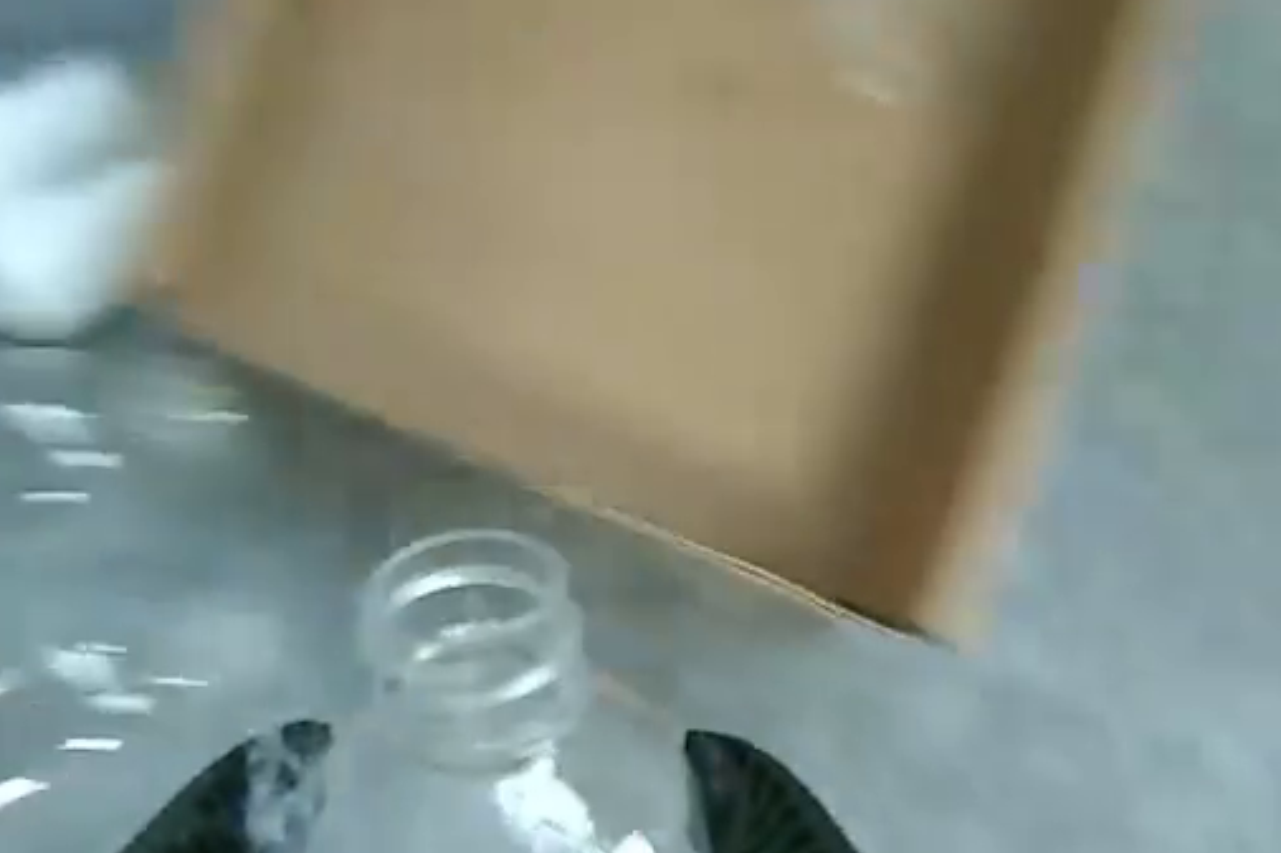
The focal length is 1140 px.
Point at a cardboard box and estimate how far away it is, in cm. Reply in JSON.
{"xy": [565, 203], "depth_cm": 23.2}
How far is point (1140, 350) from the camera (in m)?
0.246
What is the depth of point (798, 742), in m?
0.236
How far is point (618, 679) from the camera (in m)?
0.233
